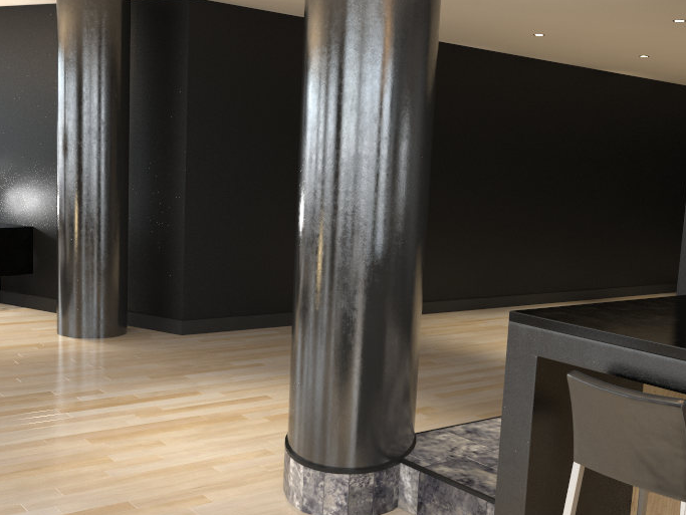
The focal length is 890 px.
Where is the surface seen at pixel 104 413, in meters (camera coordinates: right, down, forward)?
(-1.37, 0.90, 5.14)

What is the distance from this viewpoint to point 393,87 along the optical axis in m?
3.57

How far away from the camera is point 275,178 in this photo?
25.8 feet

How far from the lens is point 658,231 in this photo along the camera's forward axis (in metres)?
11.5

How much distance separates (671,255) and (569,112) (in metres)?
2.91

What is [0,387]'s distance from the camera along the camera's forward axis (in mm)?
5607

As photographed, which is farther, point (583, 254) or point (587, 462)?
point (583, 254)

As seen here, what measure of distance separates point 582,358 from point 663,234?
9.71 metres

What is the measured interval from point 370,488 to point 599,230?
7.72 m

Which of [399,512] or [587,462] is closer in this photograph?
[587,462]

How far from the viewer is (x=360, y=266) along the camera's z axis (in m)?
3.61

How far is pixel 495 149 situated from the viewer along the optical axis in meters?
9.47

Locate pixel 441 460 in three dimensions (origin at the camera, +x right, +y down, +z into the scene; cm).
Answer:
(44, 90, 387)

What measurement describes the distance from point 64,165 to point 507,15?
12.1 ft

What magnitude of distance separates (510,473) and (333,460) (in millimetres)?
1113

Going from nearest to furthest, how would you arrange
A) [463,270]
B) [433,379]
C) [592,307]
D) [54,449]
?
1. [592,307]
2. [54,449]
3. [433,379]
4. [463,270]

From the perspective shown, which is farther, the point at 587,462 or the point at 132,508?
the point at 132,508

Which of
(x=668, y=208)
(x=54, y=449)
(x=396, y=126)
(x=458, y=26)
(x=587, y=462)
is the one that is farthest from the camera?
(x=668, y=208)

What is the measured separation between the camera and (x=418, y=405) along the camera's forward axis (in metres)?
5.59

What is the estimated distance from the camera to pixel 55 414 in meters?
5.08

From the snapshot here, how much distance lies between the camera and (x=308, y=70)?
3.71 m

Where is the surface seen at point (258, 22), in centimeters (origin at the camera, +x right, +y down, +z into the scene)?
(-70, -197, 759)

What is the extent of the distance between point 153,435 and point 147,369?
1.49 m
